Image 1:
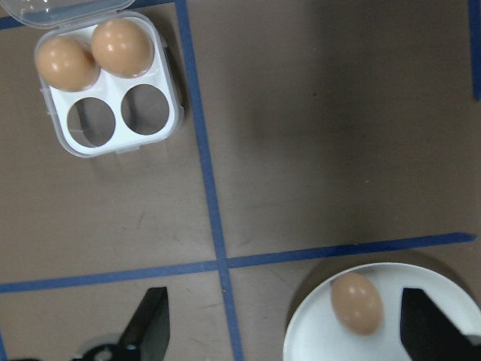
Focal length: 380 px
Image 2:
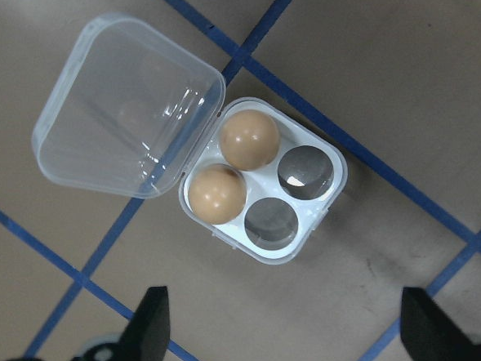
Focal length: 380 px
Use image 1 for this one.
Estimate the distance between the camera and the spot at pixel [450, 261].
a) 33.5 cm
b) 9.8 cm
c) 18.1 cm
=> a) 33.5 cm
